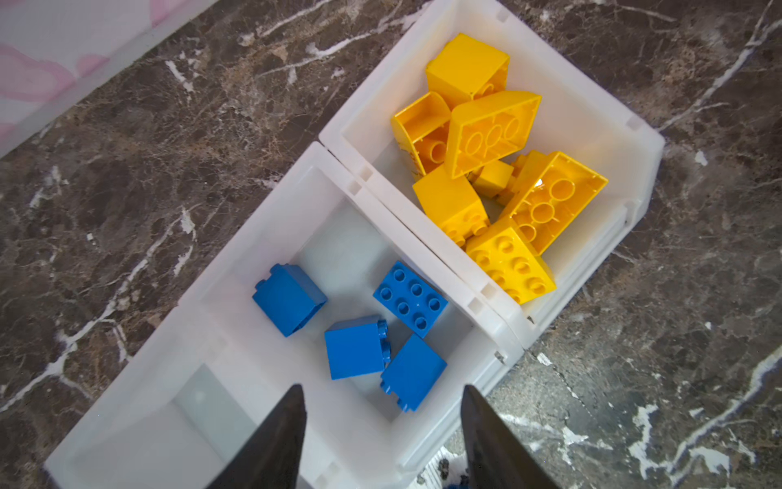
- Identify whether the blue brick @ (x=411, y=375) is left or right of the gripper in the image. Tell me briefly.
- Measured against the claw, the blue brick @ (x=411, y=375) lies right.
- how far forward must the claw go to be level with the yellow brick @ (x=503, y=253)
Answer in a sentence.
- The axial distance from the jaws to the yellow brick @ (x=503, y=253) is 8.1 cm.
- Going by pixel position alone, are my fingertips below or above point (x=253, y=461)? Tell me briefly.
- In the image, the fingertips are above point (x=253, y=461).
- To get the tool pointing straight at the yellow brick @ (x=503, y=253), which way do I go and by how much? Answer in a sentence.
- For a straight-on approach to the yellow brick @ (x=503, y=253), shift the end effector 7.3 cm right and 0.9 cm up.
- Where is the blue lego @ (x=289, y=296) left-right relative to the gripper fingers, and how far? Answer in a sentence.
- The lateral move that lines the hand up with the blue lego @ (x=289, y=296) is 6.7 cm left.
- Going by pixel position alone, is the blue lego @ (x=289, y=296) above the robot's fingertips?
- Yes.
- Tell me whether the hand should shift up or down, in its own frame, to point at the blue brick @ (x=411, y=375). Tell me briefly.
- Go down.
